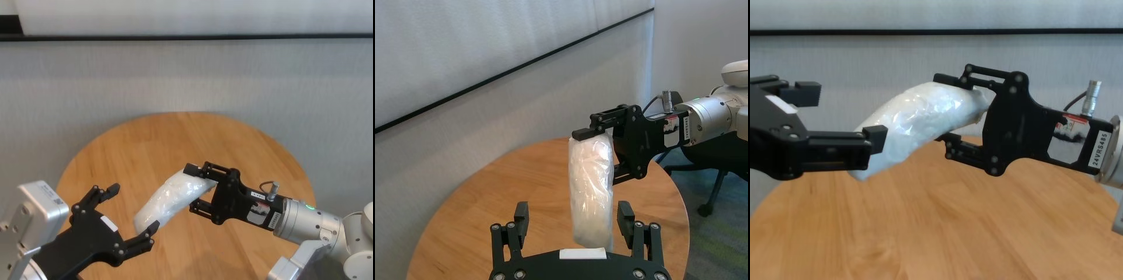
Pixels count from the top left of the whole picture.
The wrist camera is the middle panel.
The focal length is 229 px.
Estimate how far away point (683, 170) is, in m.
1.458
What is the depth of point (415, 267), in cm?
47.1
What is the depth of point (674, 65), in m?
1.168
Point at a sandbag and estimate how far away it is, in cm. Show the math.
Location: (592, 193)
Endpoints: (570, 192), (613, 192)
Apparent size = 613 - 570 = 43 px
Actual size ≈ 3.8 cm
Depth = focal length * actual size / apparent size = 229 * 3.8 / 43 = 20.2 cm
